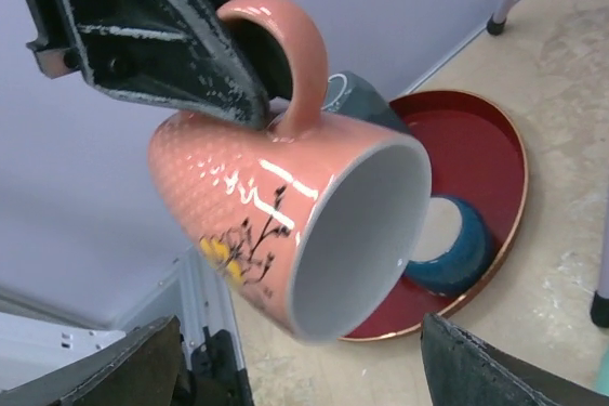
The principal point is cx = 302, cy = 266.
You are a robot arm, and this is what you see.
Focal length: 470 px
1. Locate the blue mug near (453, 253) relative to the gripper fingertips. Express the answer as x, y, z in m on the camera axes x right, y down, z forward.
(0.126, -0.036, 0.236)
